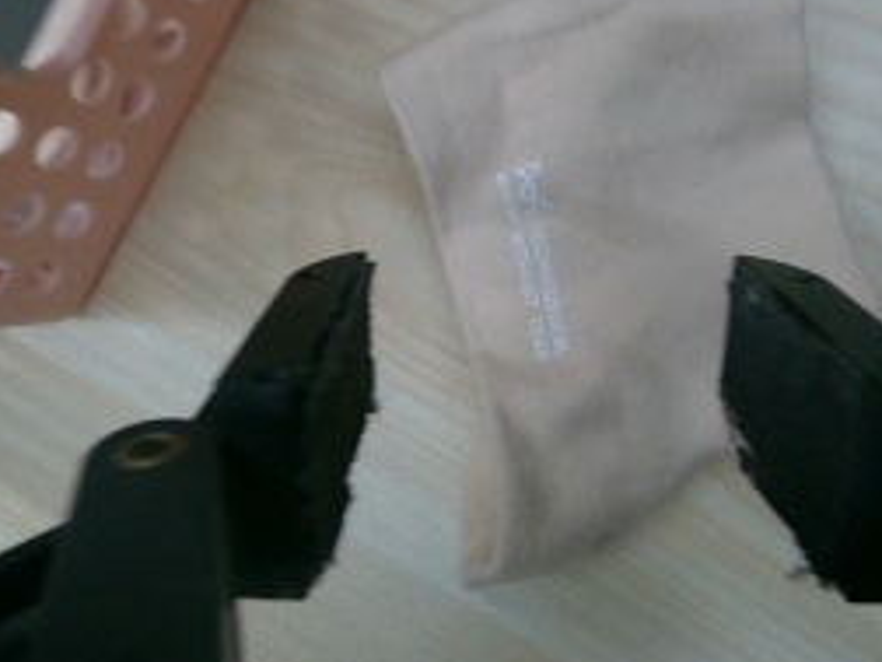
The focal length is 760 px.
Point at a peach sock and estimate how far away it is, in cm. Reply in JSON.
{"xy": [628, 250], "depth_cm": 16.7}
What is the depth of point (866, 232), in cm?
16.2
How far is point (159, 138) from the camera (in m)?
0.18
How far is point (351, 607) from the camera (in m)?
0.18
